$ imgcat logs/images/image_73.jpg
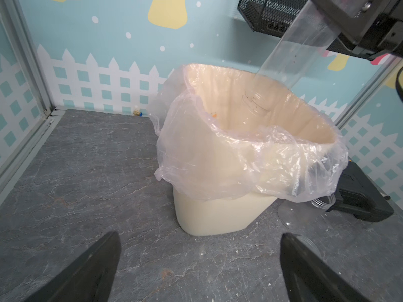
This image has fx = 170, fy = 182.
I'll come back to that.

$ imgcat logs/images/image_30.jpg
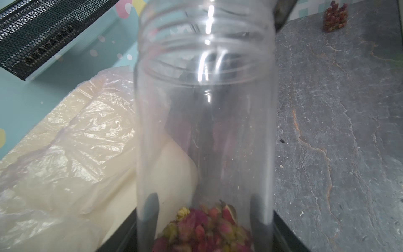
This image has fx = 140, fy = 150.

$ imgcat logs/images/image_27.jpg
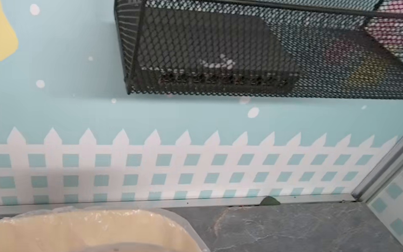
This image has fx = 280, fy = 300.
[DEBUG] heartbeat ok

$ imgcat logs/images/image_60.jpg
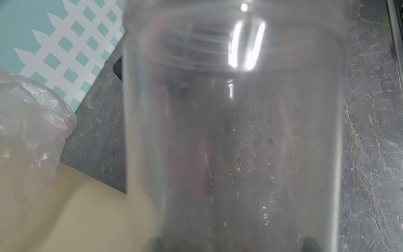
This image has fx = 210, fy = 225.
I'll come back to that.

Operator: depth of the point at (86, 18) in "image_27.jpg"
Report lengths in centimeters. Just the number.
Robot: 36.4
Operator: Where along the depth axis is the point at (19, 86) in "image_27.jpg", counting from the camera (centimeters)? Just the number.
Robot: 36.7
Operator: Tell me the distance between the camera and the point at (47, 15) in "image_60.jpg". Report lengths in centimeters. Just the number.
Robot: 61.5
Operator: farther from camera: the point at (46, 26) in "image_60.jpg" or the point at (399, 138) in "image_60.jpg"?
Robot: point at (46, 26) in "image_60.jpg"
